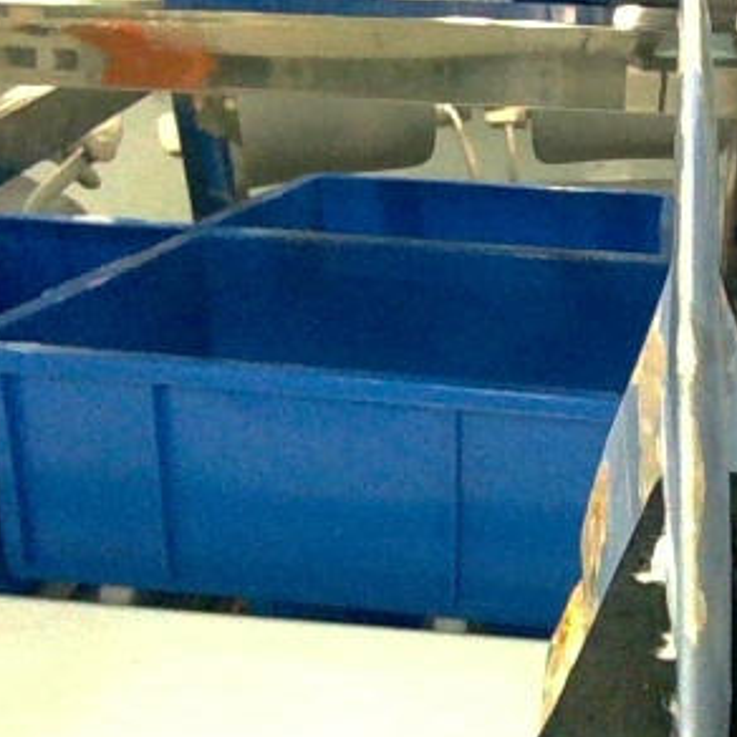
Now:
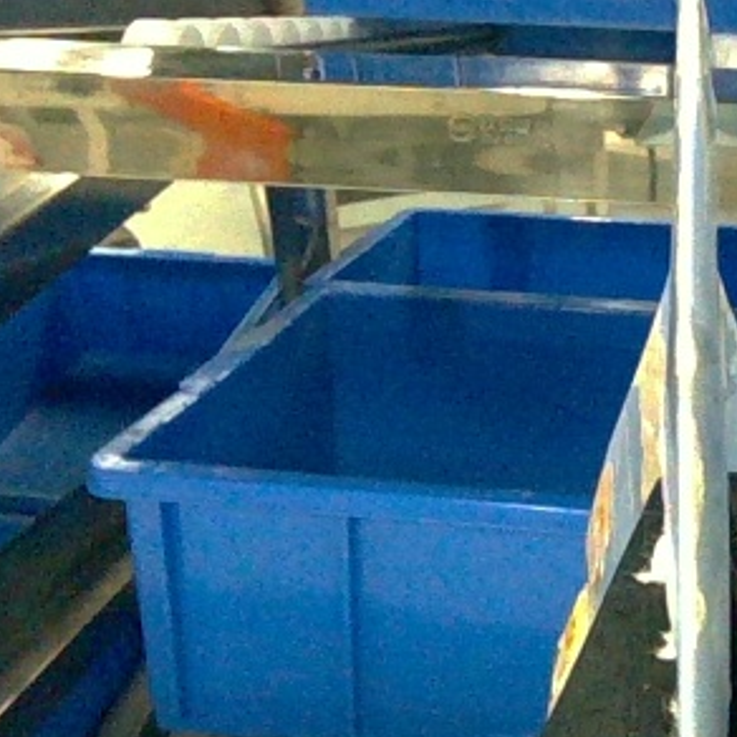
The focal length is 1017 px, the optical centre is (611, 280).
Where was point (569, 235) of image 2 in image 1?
[454, 195]
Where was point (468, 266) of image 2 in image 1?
[364, 226]
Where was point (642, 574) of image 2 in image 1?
on the gripper
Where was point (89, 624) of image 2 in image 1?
out of view
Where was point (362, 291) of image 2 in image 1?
[234, 233]
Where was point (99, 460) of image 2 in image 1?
out of view
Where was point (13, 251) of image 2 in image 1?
out of view
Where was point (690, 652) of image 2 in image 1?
on the gripper
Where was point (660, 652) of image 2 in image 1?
on the gripper
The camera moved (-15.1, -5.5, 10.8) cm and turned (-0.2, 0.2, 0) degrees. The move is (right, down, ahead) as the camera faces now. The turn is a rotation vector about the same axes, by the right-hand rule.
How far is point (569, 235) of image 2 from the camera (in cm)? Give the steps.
Match in image 1: (454, 195)
Lens distortion: small
Without the rotation = (454, 195) rotated by (0.2, -0.2, 0) degrees = (450, 191)
Disparity in x = 450 - 569 = -119 px
Pixels from centre = 450 - 611 = -161 px
Depth = (focal length * move right - pixels from centre * move ahead) / disparity = (1017 * (-15.1) - (-161) * 10.8) / (-119) = (-15356.7 - (-1738.8)) / (-119) = -13617.9 / (-119) = 114.4 cm
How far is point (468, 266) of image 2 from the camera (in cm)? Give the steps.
Match in image 1: (364, 226)
Lens distortion: small
Without the rotation = (364, 226) rotated by (0.2, -0.2, 0) degrees = (360, 222)
Disparity in x = 360 - 468 = -108 px
Pixels from centre = 360 - 611 = -251 px
Depth = (focal length * move right - pixels from centre * move ahead) / disparity = (1017 * (-15.1) - (-251) * 10.8) / (-108) = (-15356.7 - (-2710.8)) / (-108) = -12645.9 / (-108) = 117.1 cm
